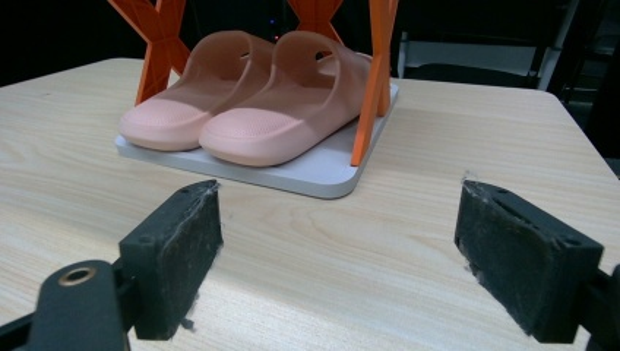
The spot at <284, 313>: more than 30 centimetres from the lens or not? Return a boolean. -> false
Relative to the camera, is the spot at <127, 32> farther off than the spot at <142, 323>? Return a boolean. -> true
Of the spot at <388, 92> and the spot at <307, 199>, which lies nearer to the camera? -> spot at <307, 199>
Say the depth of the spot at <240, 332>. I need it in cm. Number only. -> 15.1
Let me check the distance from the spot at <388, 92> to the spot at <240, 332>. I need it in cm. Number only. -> 24.9
